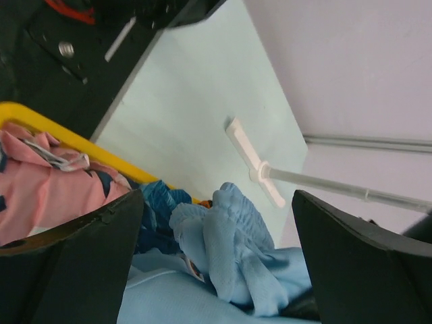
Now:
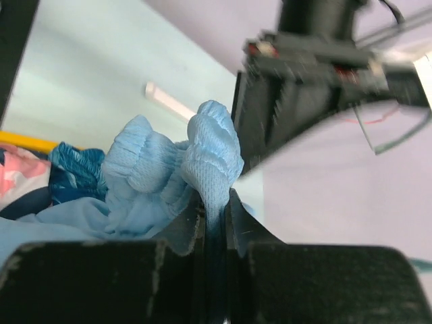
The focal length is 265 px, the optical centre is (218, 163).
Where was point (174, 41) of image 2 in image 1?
[266, 79]
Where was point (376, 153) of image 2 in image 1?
hidden
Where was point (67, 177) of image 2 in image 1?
[149, 215]
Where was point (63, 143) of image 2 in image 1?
[161, 182]
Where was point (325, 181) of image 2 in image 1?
hidden
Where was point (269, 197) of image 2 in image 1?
hidden
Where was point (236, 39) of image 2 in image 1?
[318, 96]
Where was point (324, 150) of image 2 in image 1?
hidden
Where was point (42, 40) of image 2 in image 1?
[165, 51]
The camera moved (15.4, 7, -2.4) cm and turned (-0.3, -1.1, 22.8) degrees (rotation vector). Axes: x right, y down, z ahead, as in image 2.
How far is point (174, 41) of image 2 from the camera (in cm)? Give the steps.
Same point in image 1: (266, 79)
Lens distortion: small
Without the rotation = (266, 79) rotated by (0.3, 1.1, -22.8) degrees = (234, 64)
Shift in x = 234 - 174 = 60 px
Pixels from centre = 234 - 218 = 16 px
Depth = (focal length · move right - pixels from centre · move ahead) / shift = (265 · 15.4 - 16 · (-2.4)) / 60 = (4081 - (-38.4)) / 60 = 4119.4 / 60 = 68.7 cm
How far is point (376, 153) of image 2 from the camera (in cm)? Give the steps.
Same point in image 1: hidden, so can't triangulate
Depth by eye ≈ 69.7 cm
